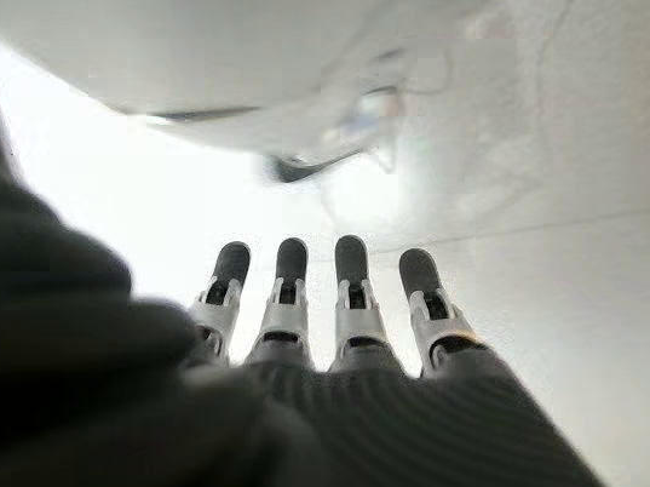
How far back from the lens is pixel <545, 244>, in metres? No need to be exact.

0.58

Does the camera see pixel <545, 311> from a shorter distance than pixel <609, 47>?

Nope

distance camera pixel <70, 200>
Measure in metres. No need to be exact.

0.63

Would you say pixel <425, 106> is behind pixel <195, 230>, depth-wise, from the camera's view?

Nope

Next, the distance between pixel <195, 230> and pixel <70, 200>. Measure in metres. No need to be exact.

0.24

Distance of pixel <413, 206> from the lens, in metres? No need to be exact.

0.58

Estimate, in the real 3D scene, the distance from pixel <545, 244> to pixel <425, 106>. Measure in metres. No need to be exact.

0.27

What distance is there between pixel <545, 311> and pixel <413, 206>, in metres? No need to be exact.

0.26

